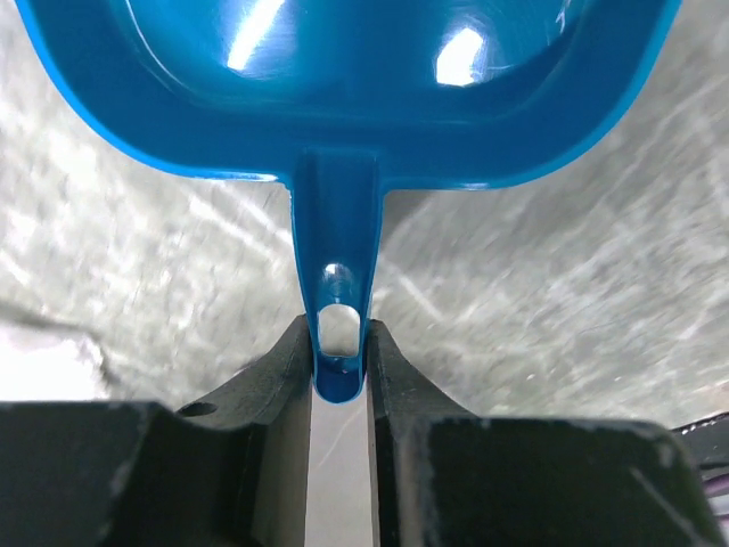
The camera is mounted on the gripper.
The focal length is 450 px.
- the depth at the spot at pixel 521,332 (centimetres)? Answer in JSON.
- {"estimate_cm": 20}
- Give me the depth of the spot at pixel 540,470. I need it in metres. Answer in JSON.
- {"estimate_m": 0.03}
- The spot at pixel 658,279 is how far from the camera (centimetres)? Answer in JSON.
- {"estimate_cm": 17}
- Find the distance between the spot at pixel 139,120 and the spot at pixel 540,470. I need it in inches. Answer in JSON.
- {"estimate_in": 4}
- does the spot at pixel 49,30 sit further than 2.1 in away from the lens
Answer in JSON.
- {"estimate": true}
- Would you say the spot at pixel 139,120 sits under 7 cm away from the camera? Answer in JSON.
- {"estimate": false}
